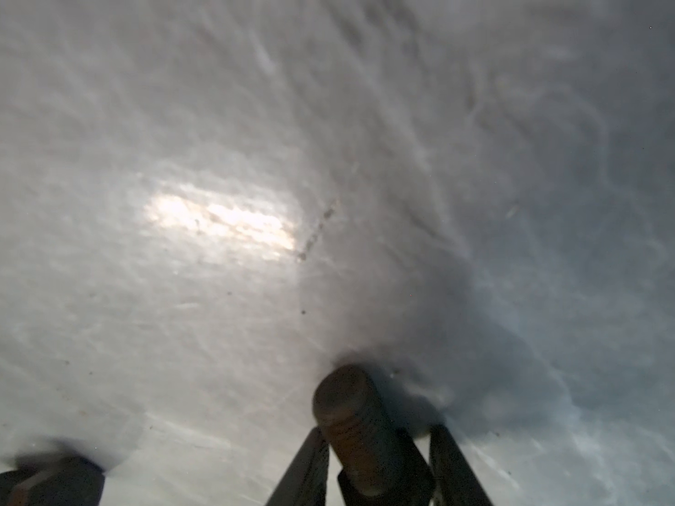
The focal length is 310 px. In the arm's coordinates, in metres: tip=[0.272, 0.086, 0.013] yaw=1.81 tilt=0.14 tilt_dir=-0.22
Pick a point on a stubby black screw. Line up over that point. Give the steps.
Stubby black screw: at (372, 457)
Where the gripper would land: (374, 443)
Offset right in the picture ≈ 0.000 m
Offset up in the picture ≈ 0.016 m, ignoring height (the point only appears below the landing spot because of the viewpoint)
Picture right, in the arm's axes = (cos(yaw), sin(yaw)) = (cos(1.81), sin(1.81)) = (-0.237, 0.972)
Picture up, in the arm's axes = (-sin(yaw), cos(yaw)) = (-0.972, -0.237)
Move = offset right × picture right + offset up × picture up = 0.000 × (-0.237, 0.972) + 0.016 × (-0.972, -0.237) = (-0.016, -0.004) m
Target = tip + move = (0.272, 0.086) + (-0.016, -0.004) = (0.256, 0.082) m
Distance to move = √((-0.016)² + (-0.004)²) = 0.016 m
Lined up before moving (within 0.02 m)? 0.016 < 0.02, so yes
